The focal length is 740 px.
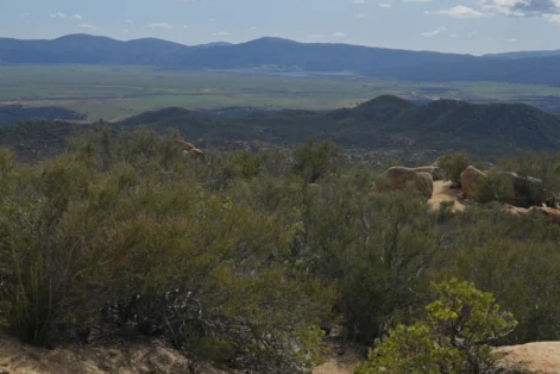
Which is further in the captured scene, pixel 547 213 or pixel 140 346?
pixel 547 213

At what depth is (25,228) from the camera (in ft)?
21.3

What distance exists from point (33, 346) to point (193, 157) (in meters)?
11.6

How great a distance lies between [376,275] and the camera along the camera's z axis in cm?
913

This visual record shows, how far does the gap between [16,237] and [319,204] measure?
564 centimetres

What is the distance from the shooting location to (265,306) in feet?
23.4

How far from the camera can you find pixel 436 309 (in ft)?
20.3

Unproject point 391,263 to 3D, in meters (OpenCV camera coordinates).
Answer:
(1.38, 0.94, 9.35)

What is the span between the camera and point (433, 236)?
1024 centimetres

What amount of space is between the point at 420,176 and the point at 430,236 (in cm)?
1142

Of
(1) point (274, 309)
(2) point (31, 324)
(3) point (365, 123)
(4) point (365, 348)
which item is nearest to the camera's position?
(2) point (31, 324)

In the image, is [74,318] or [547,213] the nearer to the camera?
[74,318]

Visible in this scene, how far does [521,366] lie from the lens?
6075 mm

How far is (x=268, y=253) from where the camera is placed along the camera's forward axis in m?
8.22

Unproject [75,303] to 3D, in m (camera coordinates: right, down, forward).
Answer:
(-1.68, 0.94, 6.18)

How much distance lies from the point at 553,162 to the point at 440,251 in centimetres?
1621

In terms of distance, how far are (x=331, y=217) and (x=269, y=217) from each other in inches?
83.1

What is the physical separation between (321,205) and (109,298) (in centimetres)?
519

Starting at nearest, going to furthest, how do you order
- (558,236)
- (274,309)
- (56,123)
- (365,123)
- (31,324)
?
1. (31,324)
2. (274,309)
3. (558,236)
4. (56,123)
5. (365,123)

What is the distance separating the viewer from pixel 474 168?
21.7 metres

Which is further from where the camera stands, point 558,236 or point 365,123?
point 365,123

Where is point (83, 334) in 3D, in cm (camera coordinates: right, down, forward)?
(-166, 123, 639)

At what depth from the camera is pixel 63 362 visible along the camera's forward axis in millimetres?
5776
